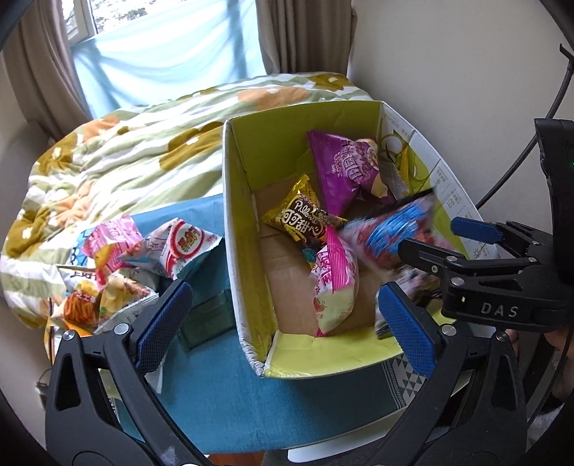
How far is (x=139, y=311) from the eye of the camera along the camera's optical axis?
0.21 m

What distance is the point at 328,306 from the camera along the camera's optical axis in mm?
214

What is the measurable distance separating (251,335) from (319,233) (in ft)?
0.52

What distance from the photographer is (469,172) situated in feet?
1.97

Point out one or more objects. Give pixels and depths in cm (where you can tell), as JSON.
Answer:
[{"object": "blue cloth", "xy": [250, 402], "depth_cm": 21.1}, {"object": "flowered quilt", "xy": [124, 150], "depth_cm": 72.4}, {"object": "dark green case", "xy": [207, 319], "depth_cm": 26.8}, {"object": "purple chip bag", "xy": [340, 164], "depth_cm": 28.6}, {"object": "pink-and-white bag", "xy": [333, 276], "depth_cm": 21.3}, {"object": "cardboard box", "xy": [243, 251]}]

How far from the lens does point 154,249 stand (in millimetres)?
243

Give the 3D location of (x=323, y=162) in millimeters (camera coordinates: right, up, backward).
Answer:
(51, 98, -297)

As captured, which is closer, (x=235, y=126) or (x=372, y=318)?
(x=372, y=318)

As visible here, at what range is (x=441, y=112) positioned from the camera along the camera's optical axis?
631 mm

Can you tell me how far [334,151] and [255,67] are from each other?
1.35 meters

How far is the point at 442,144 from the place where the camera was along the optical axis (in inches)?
27.28

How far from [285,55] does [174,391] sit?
1507mm

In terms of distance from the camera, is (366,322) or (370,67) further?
(370,67)

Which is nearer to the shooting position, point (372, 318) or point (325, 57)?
point (372, 318)

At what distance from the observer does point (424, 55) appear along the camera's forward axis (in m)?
0.56

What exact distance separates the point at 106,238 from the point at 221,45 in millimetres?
1383

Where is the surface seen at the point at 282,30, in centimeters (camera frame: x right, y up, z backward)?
(-2.6, 112.9, -85.6)

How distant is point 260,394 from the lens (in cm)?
21.8
